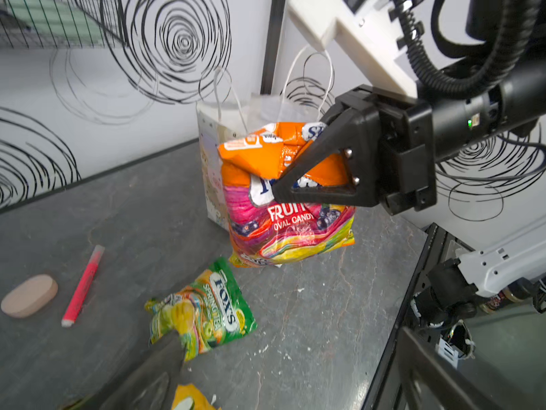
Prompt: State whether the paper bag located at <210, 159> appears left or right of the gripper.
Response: Left

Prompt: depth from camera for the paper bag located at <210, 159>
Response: 385 mm

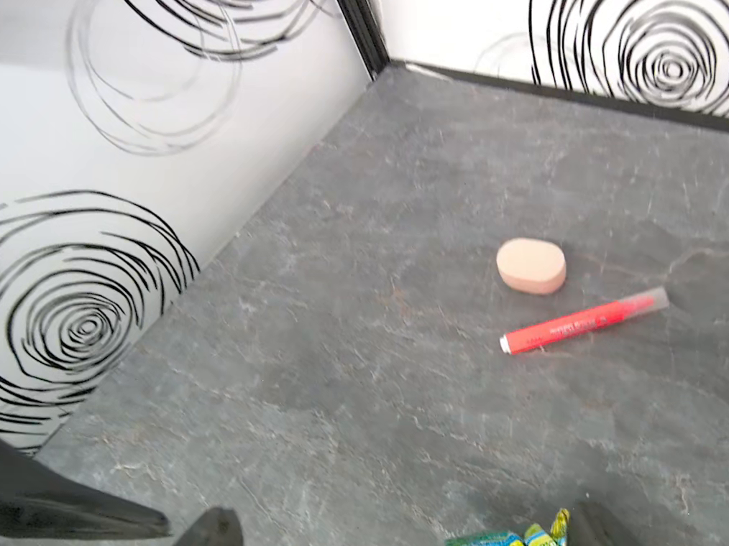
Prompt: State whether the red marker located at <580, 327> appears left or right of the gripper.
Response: Right

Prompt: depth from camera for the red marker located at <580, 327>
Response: 389 mm

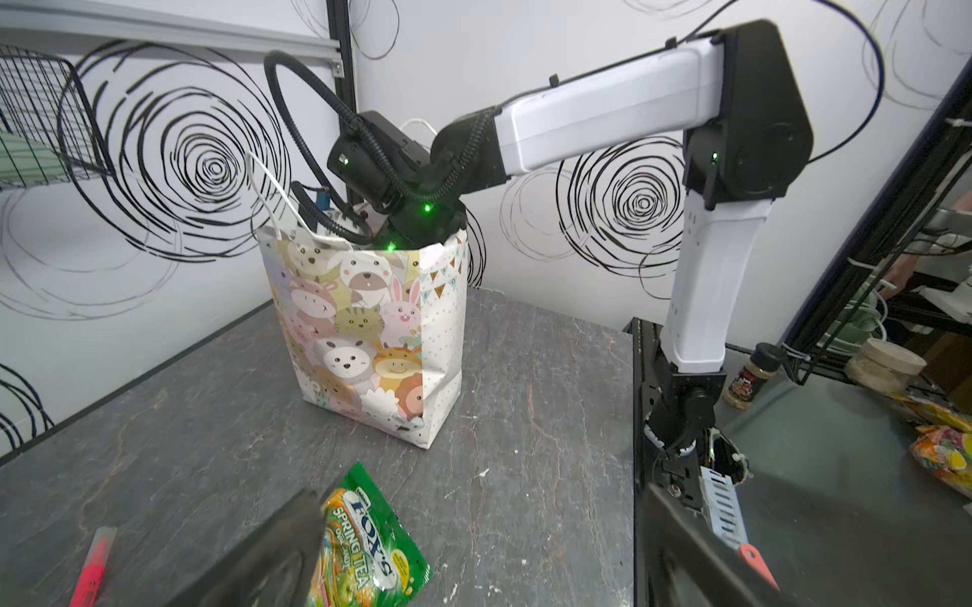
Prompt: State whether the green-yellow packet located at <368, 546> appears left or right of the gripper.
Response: Left

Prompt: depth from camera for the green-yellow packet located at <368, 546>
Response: 326 mm

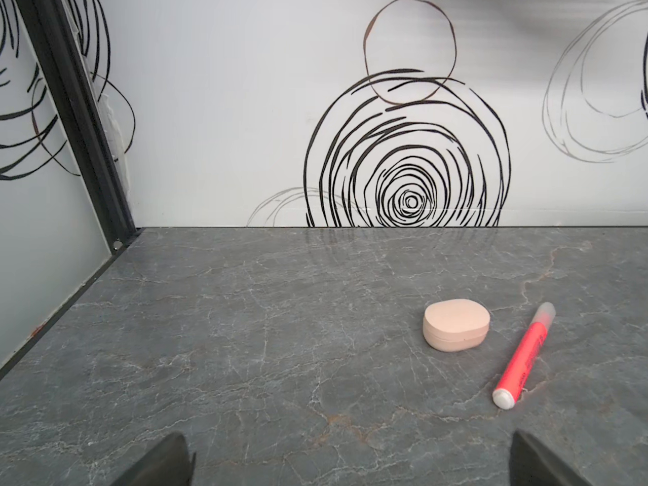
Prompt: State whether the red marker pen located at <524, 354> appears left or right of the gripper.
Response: Right

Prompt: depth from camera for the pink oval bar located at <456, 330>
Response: 286 mm

